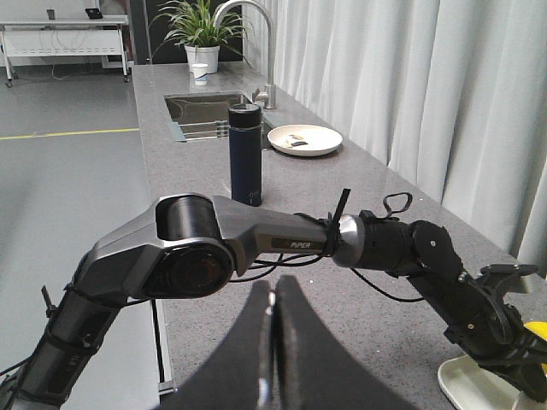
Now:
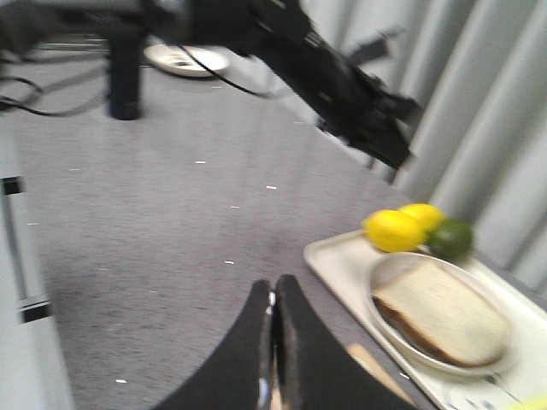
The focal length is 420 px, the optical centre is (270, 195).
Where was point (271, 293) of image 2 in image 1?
on the gripper
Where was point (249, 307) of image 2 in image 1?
on the gripper
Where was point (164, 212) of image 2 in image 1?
hidden
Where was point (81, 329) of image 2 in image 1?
out of view
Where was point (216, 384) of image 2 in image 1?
on the gripper
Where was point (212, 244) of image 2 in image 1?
hidden
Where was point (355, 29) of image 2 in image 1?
[483, 101]
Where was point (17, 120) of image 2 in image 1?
hidden
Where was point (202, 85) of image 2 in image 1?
[319, 164]
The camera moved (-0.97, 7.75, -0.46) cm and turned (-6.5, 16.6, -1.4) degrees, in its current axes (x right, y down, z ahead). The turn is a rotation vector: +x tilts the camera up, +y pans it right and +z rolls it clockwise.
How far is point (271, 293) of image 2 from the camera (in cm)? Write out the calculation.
In image 1: it moves with the camera, so can't triangulate
Depth by eye: about 10.2 cm
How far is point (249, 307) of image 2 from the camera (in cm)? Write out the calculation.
In image 1: it moves with the camera, so can't triangulate
Depth by eye: about 9.4 cm
